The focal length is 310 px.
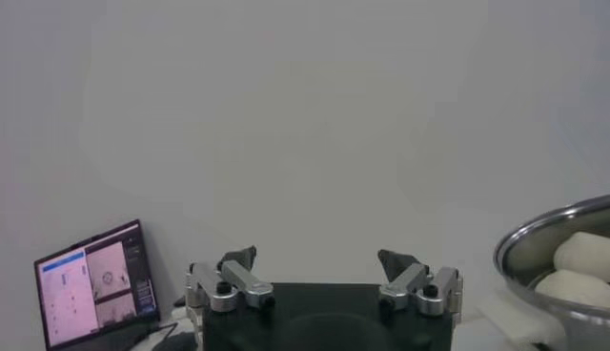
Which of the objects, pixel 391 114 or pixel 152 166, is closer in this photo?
pixel 391 114

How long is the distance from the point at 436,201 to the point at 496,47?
31.5cm

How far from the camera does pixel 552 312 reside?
0.947ft

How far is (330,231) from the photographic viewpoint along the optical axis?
68.9 cm

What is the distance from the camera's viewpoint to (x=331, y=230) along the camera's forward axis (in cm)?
68.9

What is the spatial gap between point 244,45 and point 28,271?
2.865 feet

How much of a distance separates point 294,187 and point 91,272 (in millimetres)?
574

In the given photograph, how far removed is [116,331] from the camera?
29.36 inches

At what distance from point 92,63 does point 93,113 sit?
0.128 meters

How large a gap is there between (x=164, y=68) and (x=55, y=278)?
624mm

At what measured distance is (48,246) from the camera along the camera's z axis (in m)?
0.859

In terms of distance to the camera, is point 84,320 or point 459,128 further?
point 84,320

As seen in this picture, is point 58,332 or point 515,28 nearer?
point 515,28

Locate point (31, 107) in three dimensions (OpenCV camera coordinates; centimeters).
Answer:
(-74.5, -18.8, 84.1)

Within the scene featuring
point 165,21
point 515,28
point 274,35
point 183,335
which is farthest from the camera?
point 165,21

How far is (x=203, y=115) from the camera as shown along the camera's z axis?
0.739 metres

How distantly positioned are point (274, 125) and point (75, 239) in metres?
0.637

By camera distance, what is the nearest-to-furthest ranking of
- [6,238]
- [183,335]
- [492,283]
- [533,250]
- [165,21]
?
[533,250], [183,335], [492,283], [165,21], [6,238]

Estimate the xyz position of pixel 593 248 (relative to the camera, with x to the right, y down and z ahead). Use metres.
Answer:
(0.363, 0.090, 0.393)

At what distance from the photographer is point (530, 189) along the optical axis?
23.41 inches

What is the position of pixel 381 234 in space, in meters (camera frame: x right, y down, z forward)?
(0.160, 0.121, 0.665)

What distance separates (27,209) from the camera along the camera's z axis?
2.851ft

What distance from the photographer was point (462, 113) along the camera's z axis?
0.613 m
